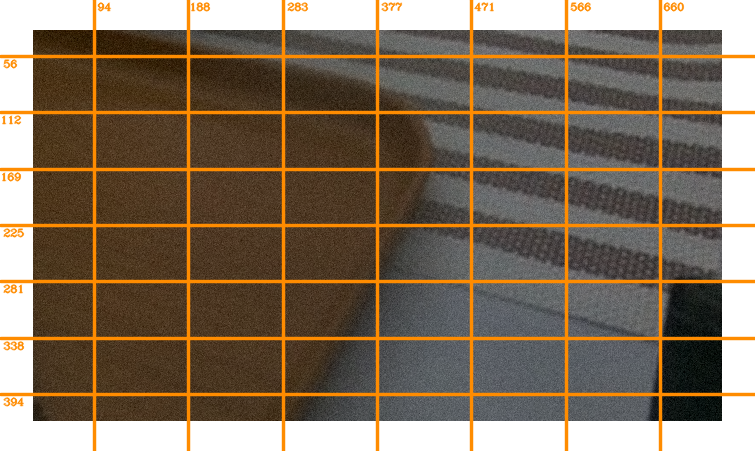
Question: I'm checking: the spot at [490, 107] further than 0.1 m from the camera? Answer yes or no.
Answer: Yes

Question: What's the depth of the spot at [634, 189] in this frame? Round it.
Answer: It's about 0.20 m away.

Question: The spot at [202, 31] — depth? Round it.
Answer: Its depth is about 0.26 m.

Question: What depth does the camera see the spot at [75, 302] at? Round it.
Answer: Approximately 0.17 m.

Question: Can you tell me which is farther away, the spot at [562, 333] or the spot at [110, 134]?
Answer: The spot at [110, 134] is more distant.

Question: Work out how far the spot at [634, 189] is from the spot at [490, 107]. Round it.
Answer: approx 0.05 m

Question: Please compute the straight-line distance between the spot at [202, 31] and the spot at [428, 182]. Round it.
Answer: About 0.11 m, straight-line.

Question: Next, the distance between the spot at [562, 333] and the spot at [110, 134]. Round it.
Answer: Somewhere around 0.13 m.

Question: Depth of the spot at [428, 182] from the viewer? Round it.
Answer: Around 0.20 m.

